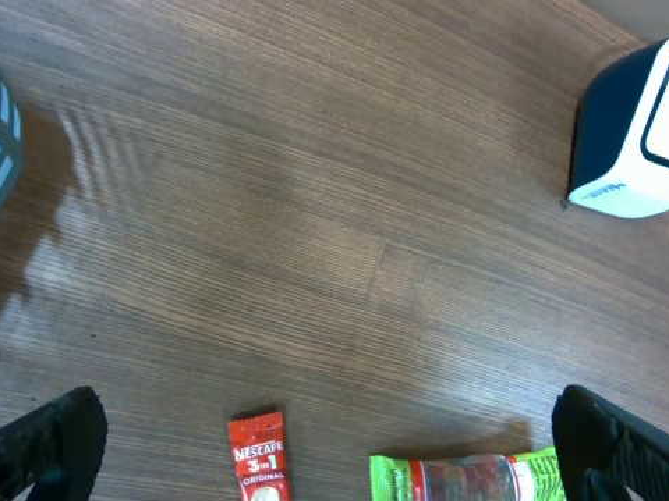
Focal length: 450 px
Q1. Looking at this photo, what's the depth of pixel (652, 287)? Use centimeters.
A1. Close to 40.8 cm.

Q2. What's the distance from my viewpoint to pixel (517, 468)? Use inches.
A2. I'd say 13.0 in.

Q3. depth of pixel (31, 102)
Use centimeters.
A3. About 27.1 cm from the camera.

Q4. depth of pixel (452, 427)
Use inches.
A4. Roughly 13.1 in.

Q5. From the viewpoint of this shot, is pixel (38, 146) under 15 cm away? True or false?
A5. False.

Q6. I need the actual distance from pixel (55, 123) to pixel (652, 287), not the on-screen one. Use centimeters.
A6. Estimated: 49.2 cm.

